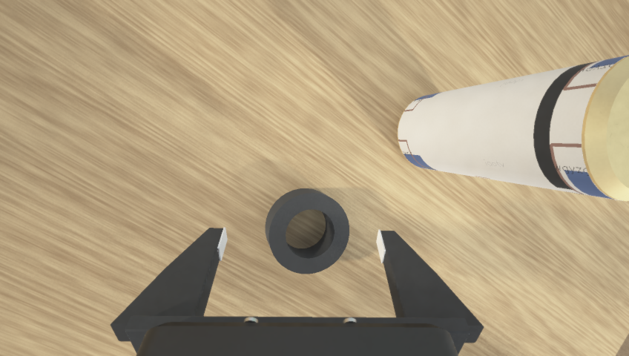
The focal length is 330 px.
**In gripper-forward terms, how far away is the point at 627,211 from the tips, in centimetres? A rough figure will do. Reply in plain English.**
Estimated 11 cm.

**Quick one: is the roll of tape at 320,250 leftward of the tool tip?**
no

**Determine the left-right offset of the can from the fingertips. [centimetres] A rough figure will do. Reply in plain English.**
Around 9 cm to the right.

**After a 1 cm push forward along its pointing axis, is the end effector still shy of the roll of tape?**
yes

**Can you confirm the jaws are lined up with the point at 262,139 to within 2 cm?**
no

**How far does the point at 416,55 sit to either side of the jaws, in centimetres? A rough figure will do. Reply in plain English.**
8 cm to the right to line up with the point at 416,55.

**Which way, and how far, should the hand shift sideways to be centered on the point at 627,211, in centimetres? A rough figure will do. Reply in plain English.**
It's 30 cm to the right.

